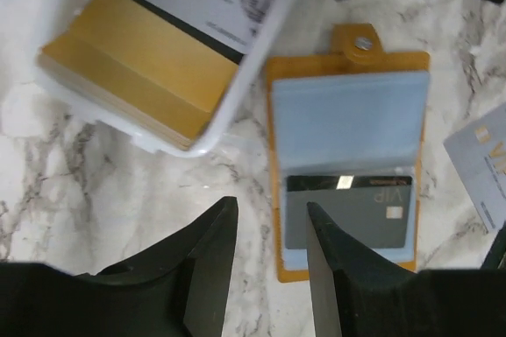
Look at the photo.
[request] Would nudging the silvery-white credit card at (492,152) a little to the left in the camera's view make the gap between the silvery-white credit card at (492,152) and the gripper smaller or larger?
(1) smaller (2) larger
[reply] (1)
[request] If this photo were rotated 180 degrees, would the silvery-white credit card at (492,152) end up left of centre?
(1) no (2) yes
[reply] (2)
